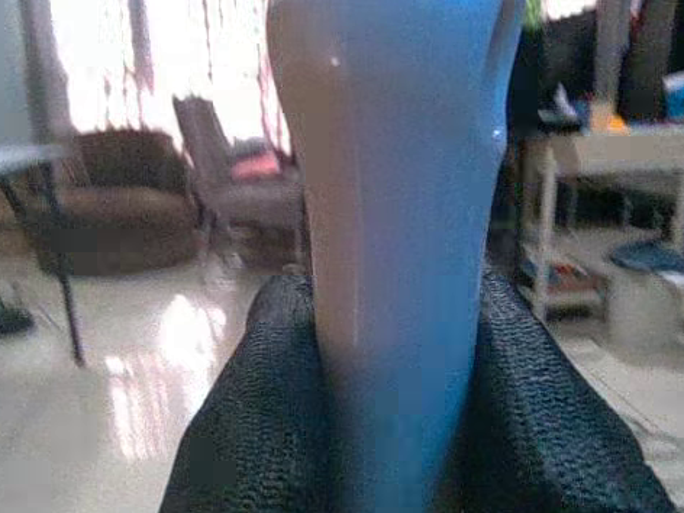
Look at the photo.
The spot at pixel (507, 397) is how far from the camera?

about 7.4 cm

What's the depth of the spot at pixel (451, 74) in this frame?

about 6.1 cm

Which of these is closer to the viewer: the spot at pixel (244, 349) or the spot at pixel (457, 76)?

the spot at pixel (457, 76)

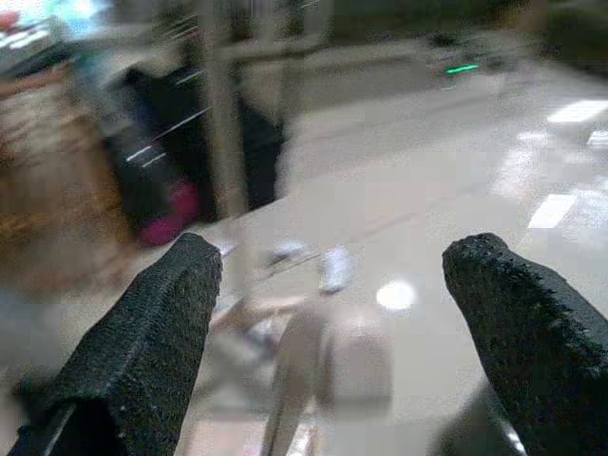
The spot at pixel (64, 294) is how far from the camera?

about 92.4 cm

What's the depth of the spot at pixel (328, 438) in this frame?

about 72.8 cm

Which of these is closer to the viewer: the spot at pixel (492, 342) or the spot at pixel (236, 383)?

the spot at pixel (492, 342)

